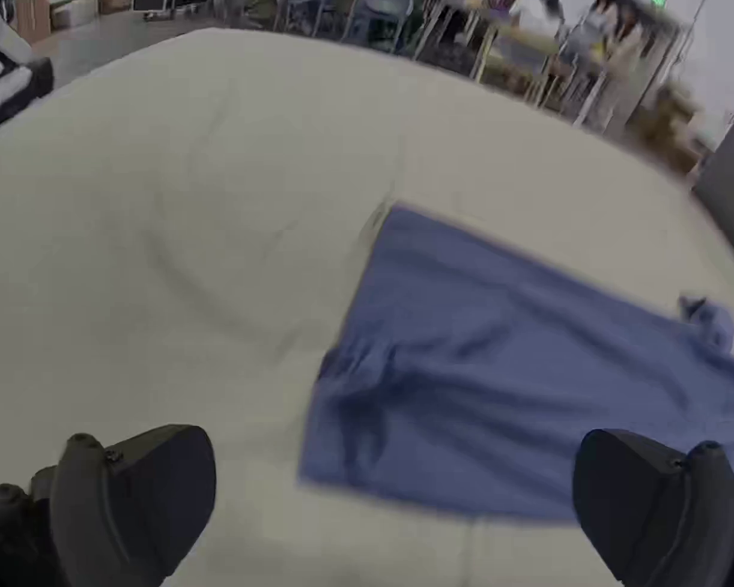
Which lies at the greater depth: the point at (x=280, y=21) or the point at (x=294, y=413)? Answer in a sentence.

As for the point at (x=280, y=21) and the point at (x=294, y=413), the farther away is the point at (x=280, y=21).

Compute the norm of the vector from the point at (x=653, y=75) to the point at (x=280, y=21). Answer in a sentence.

Taking depth into account, the point at (x=653, y=75) and the point at (x=280, y=21) are 593.5 cm apart.

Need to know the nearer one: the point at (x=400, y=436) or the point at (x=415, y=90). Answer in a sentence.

In the comparison between the point at (x=400, y=436) and the point at (x=415, y=90), the closer to the camera is the point at (x=400, y=436).

